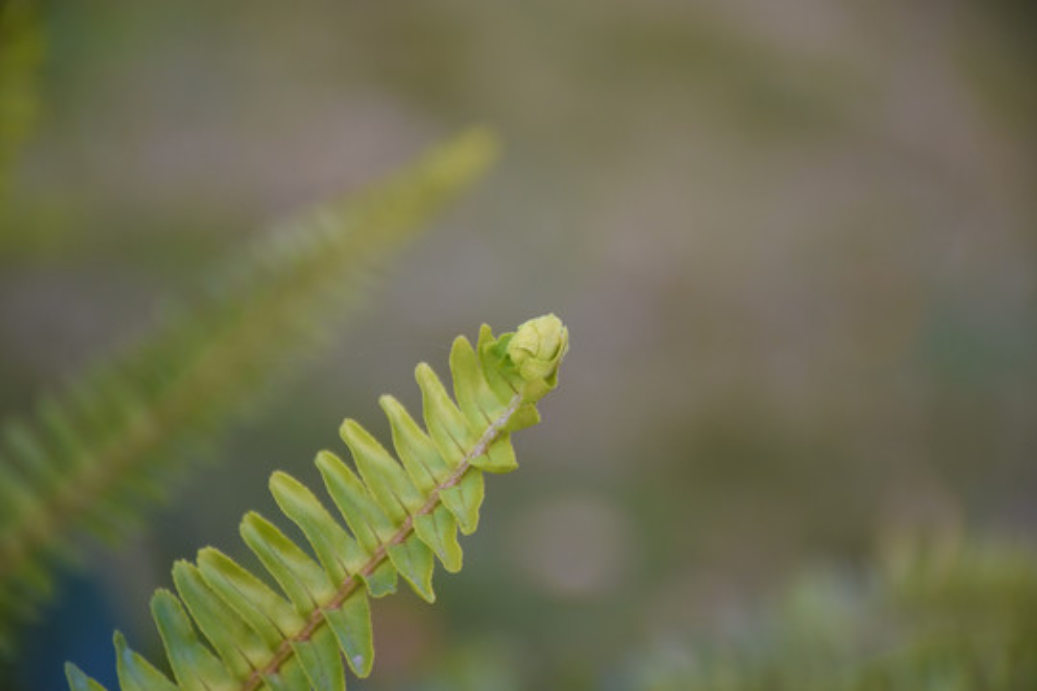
distance from camera to the spot at x=433, y=450: 0.232m
lens-to-yellow-green leaf tip at x=538, y=352 distance: 0.220m
distance camera to the spot at x=529, y=361: 0.221m
